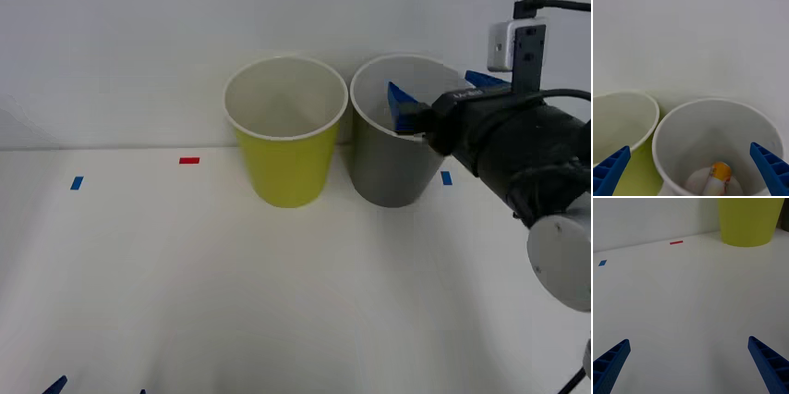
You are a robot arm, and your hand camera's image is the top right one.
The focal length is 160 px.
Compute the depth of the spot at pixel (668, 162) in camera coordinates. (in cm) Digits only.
31.3
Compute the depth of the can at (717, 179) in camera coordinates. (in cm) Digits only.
38.3
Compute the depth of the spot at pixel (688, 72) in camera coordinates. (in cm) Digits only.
32.4
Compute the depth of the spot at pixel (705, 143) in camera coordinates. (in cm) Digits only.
39.9
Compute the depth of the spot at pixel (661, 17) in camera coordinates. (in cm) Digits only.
29.5
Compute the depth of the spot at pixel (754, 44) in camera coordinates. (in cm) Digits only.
28.8
